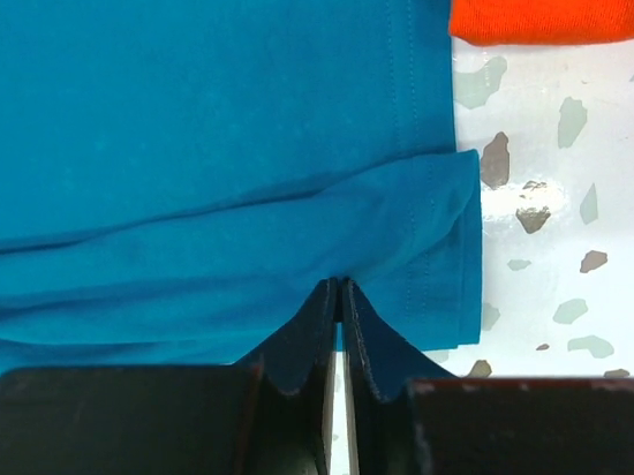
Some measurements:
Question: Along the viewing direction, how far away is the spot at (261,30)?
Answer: roughly 15.5cm

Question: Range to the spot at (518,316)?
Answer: roughly 18.5cm

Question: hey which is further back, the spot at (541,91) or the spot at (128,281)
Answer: the spot at (128,281)

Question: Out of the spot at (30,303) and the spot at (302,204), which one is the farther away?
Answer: the spot at (30,303)

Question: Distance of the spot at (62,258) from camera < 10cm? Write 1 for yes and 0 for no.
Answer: 0

